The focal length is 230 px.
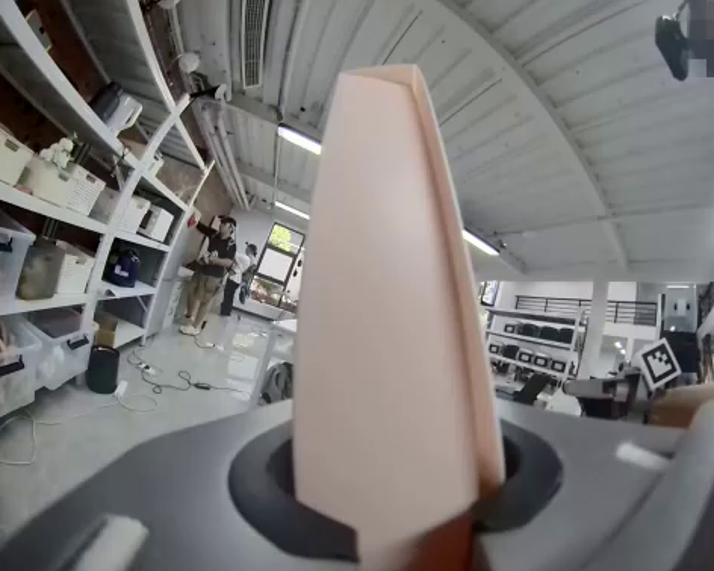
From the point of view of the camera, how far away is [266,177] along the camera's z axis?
412.0 cm

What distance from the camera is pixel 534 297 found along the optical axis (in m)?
6.022

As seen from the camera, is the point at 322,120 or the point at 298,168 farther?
the point at 298,168

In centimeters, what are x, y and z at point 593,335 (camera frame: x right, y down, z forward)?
(352.4, 80.5, 233.3)

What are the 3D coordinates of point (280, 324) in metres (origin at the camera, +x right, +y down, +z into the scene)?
(-0.626, 0.321, 1.834)

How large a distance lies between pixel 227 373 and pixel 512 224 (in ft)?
13.563

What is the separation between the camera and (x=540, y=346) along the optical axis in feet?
9.581

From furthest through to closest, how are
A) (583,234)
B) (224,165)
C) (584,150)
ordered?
(224,165) → (583,234) → (584,150)

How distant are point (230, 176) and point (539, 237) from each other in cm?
525.6

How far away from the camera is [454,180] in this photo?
2.488 metres

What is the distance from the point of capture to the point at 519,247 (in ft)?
10.876

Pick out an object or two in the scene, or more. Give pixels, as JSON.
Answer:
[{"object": "folder", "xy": [389, 302]}]

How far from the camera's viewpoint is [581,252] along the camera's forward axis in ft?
8.309

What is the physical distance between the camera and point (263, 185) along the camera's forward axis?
444.4cm

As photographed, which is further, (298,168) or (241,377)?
(298,168)

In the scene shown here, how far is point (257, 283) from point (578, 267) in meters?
7.110

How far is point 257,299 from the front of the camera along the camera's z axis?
19.421 ft

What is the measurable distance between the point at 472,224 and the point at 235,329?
455.8 centimetres
